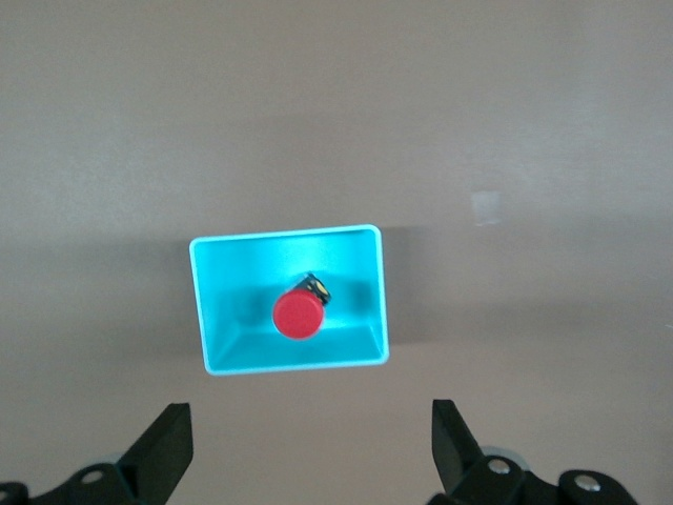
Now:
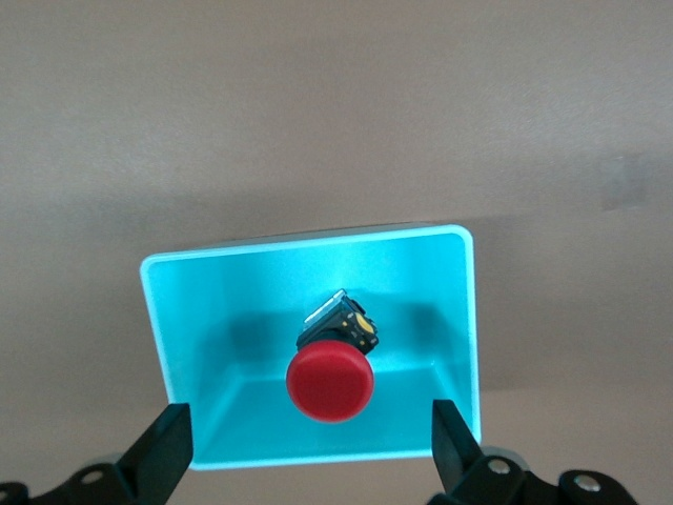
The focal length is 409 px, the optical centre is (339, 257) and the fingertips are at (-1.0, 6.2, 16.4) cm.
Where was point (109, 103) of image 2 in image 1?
[164, 148]
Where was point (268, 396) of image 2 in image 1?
[260, 341]
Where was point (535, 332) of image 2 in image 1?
[433, 303]
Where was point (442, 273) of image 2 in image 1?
[370, 259]
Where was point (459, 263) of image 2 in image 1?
[373, 250]
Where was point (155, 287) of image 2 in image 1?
[197, 259]
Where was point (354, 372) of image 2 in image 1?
[313, 309]
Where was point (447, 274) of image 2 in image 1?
[371, 257]
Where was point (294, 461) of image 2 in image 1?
[276, 368]
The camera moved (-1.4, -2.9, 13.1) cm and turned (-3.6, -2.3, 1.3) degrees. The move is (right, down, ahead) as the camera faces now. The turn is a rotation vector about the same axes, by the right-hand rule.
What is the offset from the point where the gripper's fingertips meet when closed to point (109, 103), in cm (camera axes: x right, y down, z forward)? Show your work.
In image 1: (164, 148)
Lens distortion: small
Without the rotation = (164, 148) rotated by (3.6, 2.3, -1.3) degrees = (177, 126)
Shift in x = 177 - 109 = 68 px
Pixels from centre = 177 - 339 = -162 px
Depth = (focal length * move right - pixels from centre * move ahead) / shift = (409 * (-1.4) - (-162) * 13.1) / 68 = (-572.6 - (-2122.2)) / 68 = 1549.6 / 68 = 22.8 cm
Right of the camera ≈ -13.0 cm
Down from the camera ≈ -8.7 cm
From the fingertips = (right, down, depth) - fingertips = (-13.0, -8.7, 22.8) - (-1.0, 6.2, 16.4) = (-12.0, -14.9, 6.4) cm
Between the fingers? no
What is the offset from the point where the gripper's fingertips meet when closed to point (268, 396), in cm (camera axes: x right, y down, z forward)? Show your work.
In image 1: (260, 341)
Lens distortion: small
Without the rotation = (260, 341) rotated by (3.6, 2.3, -1.3) degrees = (279, 316)
Shift in y = 316 - 396 = -80 px
Pixels from centre = 316 - 257 = 59 px
Depth = (focal length * move down - pixels from centre * move ahead) / shift = (409 * (-2.9) - 59 * 13.1) / (-80) = (-1186.1 - 772.9) / (-80) = -1959 / (-80) = 24.5 cm
Right of the camera = (x - centre x) * depth / focal length = (268 - 339) * 24.5 / 409 = -4.3 cm
Down from the camera = (y - centre y) * depth / focal length = (396 - 257) * 24.5 / 409 = 8.3 cm
From the fingertips = (right, down, depth) - fingertips = (-4.3, 8.3, 24.5) - (-1.0, 6.2, 16.4) = (-3.3, 2.1, 8.1) cm
Between the fingers? no
